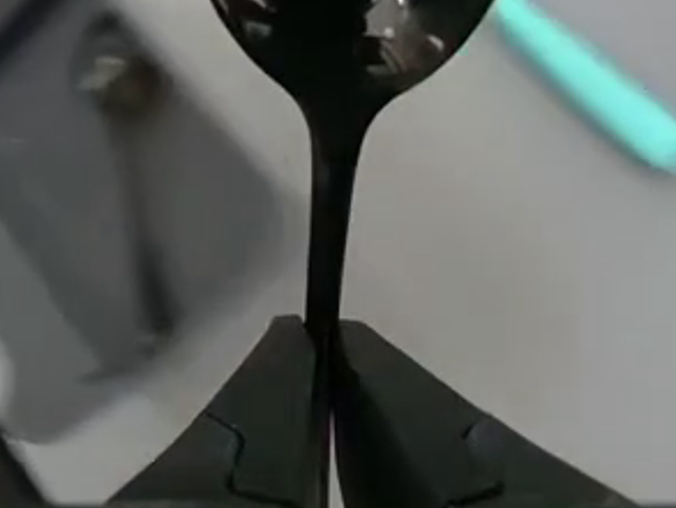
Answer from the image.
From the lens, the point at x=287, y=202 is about 33 cm away.
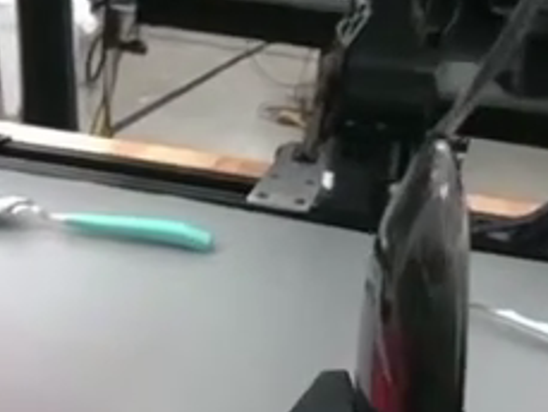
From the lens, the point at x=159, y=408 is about 38 cm away.
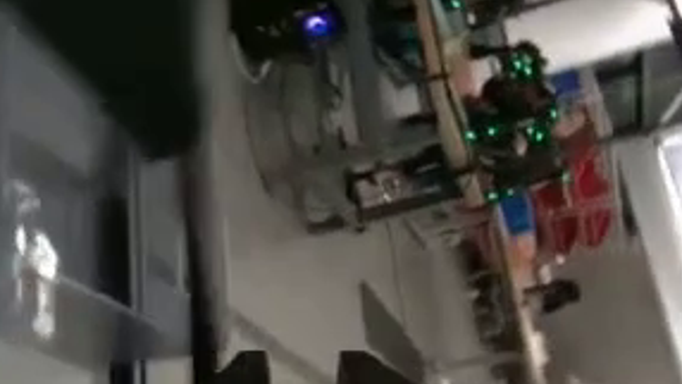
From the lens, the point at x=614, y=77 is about 496 cm away.
